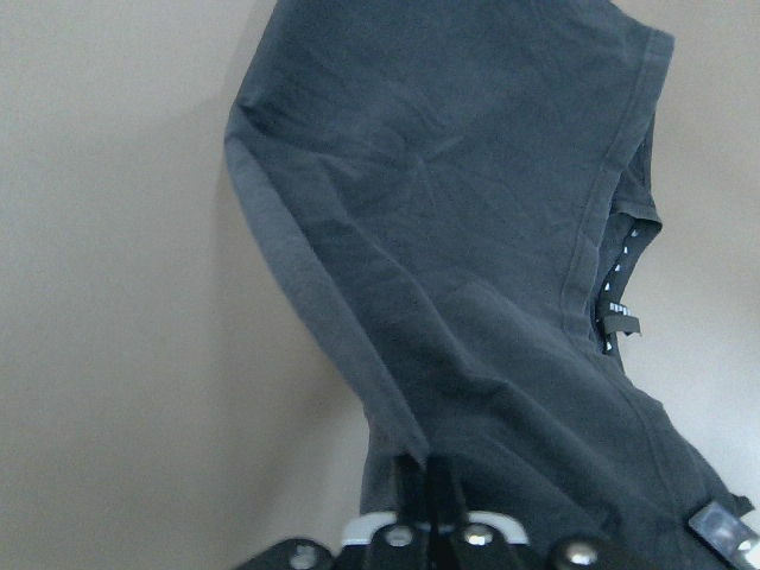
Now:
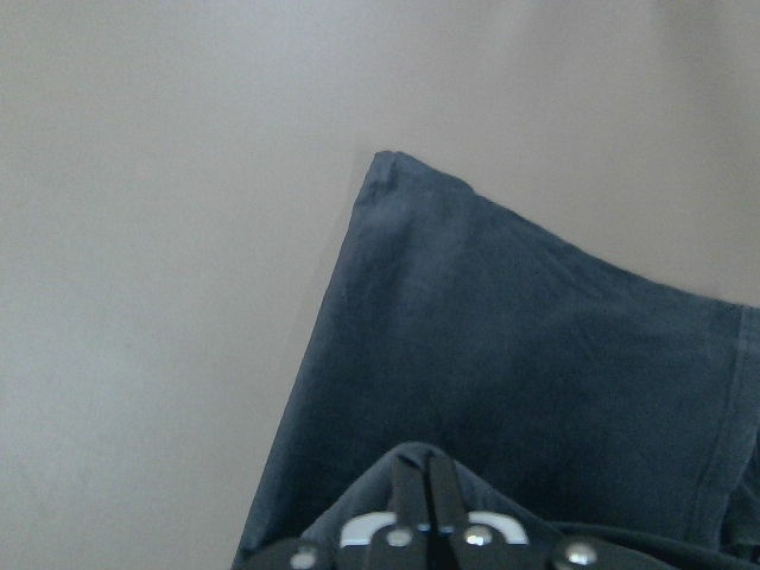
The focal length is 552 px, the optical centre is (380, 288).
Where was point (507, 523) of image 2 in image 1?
on the gripper
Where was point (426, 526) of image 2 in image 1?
on the gripper
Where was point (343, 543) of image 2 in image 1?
on the gripper
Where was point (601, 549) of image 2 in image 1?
on the gripper
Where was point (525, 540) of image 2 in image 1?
on the gripper
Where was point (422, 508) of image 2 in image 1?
on the gripper
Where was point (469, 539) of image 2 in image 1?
on the gripper
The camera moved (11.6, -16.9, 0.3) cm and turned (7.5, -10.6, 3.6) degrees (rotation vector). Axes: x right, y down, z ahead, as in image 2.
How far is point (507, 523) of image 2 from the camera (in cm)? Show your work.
In image 1: it moves with the camera, so can't triangulate
Depth ≈ 11.0 cm
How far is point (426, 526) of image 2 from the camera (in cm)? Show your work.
In image 1: it moves with the camera, so can't triangulate
Depth ≈ 11.0 cm
